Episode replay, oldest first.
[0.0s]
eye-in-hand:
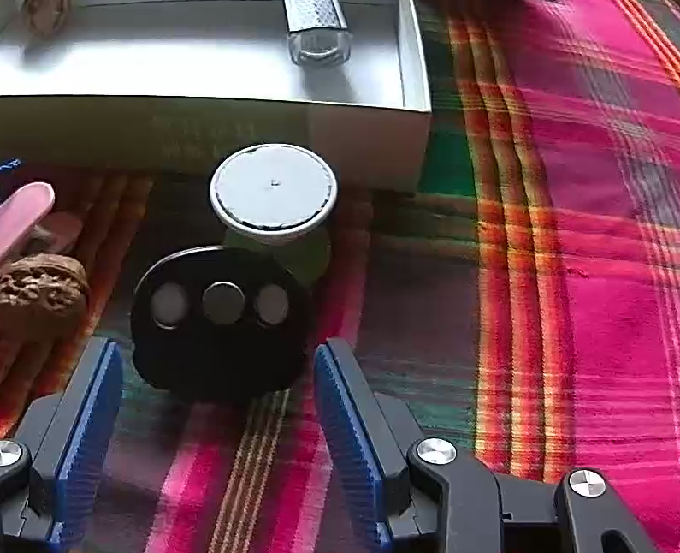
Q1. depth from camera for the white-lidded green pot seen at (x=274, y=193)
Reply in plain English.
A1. Depth: 13.6cm.

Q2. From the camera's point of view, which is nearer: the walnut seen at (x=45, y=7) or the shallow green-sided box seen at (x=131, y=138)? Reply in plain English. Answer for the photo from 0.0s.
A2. Should be the shallow green-sided box.

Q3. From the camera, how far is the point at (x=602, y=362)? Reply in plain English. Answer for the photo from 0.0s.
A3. Maybe 14.8cm.

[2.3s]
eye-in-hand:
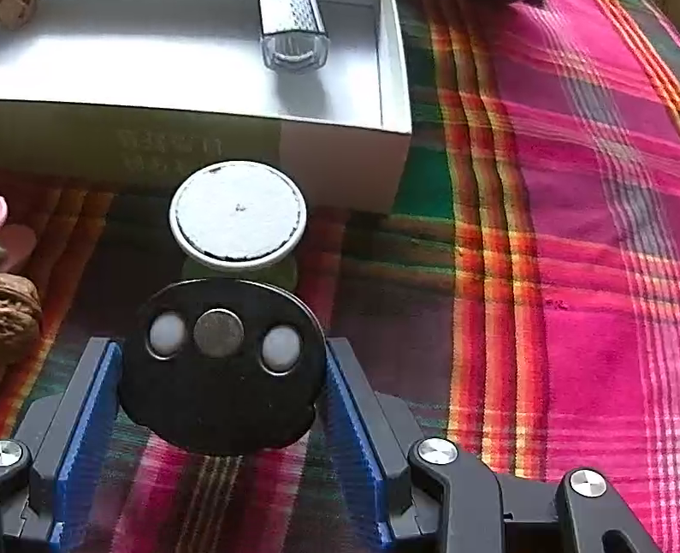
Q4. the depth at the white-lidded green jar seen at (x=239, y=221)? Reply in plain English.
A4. Roughly 12.6cm from the viewpoint.

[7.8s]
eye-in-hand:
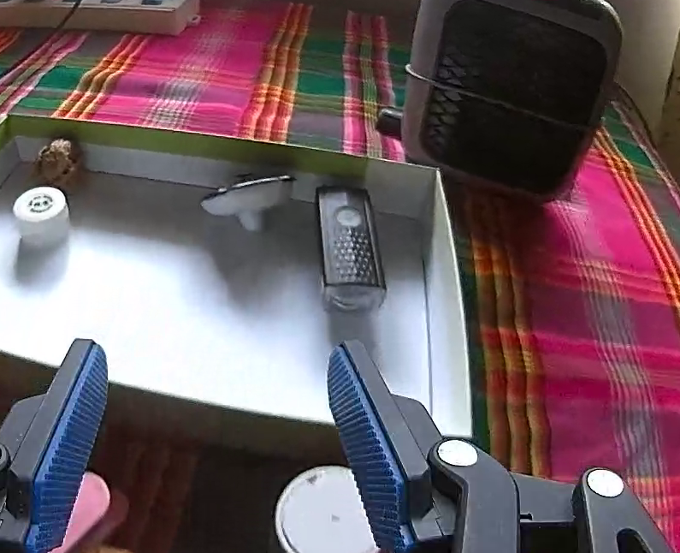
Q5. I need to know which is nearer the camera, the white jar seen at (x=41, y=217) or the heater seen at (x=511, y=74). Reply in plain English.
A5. The white jar is closer.

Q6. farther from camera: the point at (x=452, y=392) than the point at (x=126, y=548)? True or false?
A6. True

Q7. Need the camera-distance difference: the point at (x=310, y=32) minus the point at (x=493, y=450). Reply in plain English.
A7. Just about 24.7cm.

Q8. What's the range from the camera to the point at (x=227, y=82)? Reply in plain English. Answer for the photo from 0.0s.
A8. Its depth is about 21.4cm.

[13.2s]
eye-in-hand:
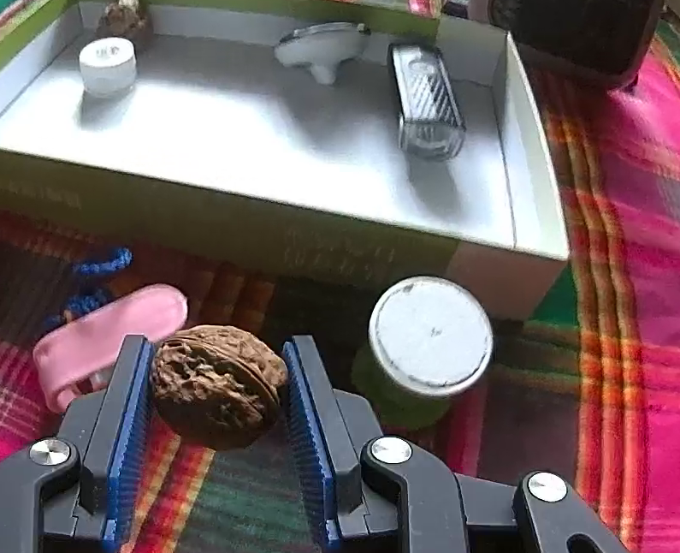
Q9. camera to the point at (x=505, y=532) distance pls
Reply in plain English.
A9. 7.6cm from the camera.

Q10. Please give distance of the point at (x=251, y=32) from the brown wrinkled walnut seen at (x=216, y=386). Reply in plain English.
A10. 21.2cm or so.

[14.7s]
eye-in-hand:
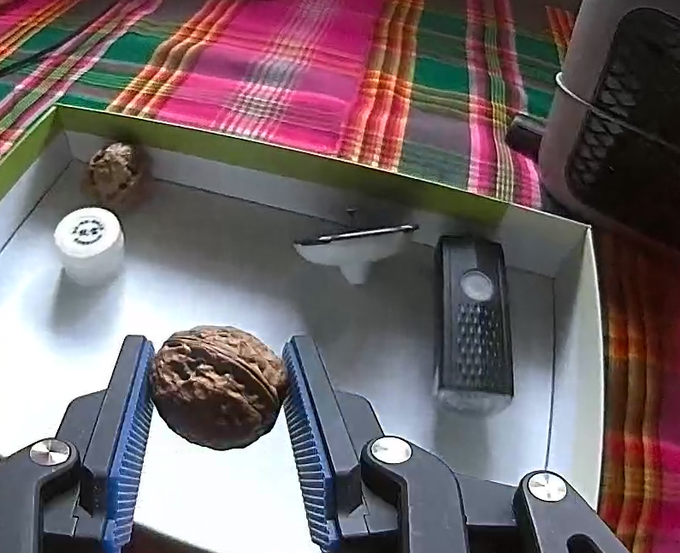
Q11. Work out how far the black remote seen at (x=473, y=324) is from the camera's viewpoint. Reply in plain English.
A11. Estimated at 17.9cm.

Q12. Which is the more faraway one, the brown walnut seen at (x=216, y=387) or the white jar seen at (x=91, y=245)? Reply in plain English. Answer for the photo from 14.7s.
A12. I'd go with the white jar.

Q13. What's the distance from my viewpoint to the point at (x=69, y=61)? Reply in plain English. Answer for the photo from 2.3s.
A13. 20.2cm.

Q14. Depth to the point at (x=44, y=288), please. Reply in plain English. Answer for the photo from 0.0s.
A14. The camera is 12.4cm from the point at (x=44, y=288).

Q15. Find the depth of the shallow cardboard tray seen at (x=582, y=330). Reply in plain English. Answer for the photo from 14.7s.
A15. Around 18.2cm.

